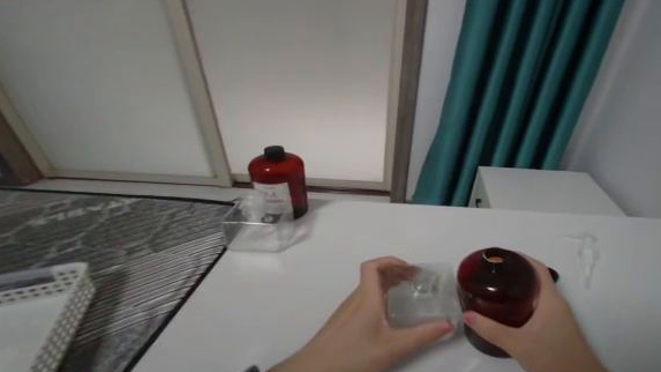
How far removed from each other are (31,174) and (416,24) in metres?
2.227

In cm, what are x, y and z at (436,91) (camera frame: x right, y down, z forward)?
(35.8, -42.6, 115.4)

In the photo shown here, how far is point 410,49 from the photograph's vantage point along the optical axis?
1125mm

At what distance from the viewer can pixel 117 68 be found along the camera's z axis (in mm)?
1590

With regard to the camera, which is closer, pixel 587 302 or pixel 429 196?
pixel 587 302

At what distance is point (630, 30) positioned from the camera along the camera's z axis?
84.4cm

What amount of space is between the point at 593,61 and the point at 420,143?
71.0 cm

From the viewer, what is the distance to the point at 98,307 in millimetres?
756

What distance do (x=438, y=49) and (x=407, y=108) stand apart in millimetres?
323

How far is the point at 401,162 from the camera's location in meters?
1.517

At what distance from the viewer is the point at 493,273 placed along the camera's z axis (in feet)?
1.068

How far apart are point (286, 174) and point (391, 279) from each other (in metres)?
0.251

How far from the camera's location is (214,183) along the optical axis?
6.921ft

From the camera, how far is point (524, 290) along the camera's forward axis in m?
0.318

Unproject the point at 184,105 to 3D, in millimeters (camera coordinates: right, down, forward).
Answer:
(-601, -468, 1703)

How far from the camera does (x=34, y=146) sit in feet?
6.973

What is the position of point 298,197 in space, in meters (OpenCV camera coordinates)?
(-0.042, 0.018, 0.576)

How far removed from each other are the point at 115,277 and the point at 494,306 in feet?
2.304

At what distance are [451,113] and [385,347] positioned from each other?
103.5 centimetres
